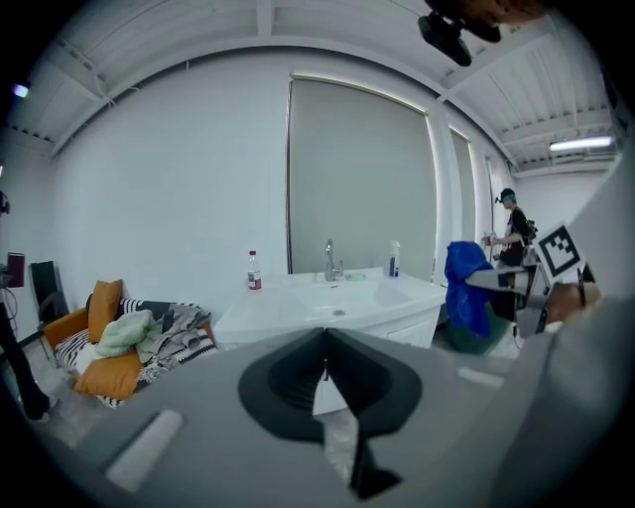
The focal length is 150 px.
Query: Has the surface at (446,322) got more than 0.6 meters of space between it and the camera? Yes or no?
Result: Yes
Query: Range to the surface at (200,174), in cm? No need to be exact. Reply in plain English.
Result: From where the picture was taken, the surface at (200,174) is about 73 centimeters away.
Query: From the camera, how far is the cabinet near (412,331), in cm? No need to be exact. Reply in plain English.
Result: In this image, the depth of the cabinet near (412,331) is roughly 59 centimeters.
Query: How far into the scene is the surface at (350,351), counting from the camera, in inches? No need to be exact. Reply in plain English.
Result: The camera sees the surface at (350,351) at a depth of 3 inches.
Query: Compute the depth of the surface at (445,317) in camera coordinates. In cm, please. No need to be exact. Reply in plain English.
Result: In this image, the depth of the surface at (445,317) is roughly 102 centimeters.
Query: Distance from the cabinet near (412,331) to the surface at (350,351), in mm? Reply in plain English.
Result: Measured in 3D, the distance from the surface at (350,351) to the cabinet near (412,331) is 735 millimeters.
